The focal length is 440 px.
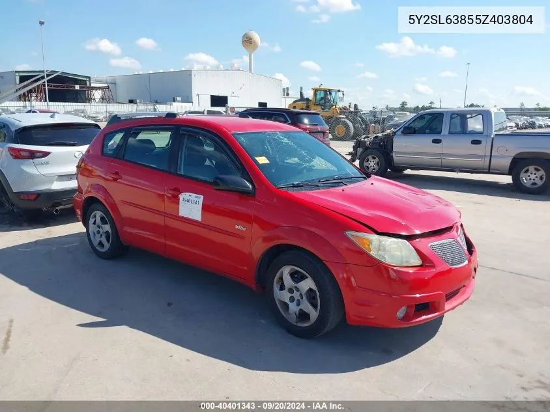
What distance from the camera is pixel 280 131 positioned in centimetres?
464

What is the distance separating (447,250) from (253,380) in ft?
5.70

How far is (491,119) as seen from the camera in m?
10.1

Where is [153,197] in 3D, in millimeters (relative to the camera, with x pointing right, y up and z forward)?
(-1237, 86, 4524)

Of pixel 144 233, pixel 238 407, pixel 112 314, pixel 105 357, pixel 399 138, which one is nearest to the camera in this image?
pixel 238 407

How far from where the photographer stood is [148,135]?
4.91m

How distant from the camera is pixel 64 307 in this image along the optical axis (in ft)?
13.5

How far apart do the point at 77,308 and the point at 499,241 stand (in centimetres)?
545

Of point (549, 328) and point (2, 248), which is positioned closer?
point (549, 328)

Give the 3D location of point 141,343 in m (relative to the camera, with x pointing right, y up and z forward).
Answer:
(-1.05, -1.08, 3.47)

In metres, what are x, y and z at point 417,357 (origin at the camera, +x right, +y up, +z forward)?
(1.07, -1.13, 3.33)

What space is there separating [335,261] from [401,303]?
54 cm

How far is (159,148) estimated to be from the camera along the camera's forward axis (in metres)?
4.68

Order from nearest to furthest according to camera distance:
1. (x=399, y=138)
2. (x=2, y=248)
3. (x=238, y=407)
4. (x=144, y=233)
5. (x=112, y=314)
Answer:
(x=238, y=407), (x=112, y=314), (x=144, y=233), (x=2, y=248), (x=399, y=138)

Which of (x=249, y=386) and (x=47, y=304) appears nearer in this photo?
(x=249, y=386)

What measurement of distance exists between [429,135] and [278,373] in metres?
9.22

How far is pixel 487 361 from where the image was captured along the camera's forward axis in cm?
328

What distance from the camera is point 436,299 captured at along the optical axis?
3.25 m

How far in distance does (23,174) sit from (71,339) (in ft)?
13.1

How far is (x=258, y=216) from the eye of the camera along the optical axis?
143 inches

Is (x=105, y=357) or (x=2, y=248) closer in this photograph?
(x=105, y=357)

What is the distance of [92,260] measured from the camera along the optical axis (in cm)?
535

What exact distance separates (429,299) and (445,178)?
973 cm
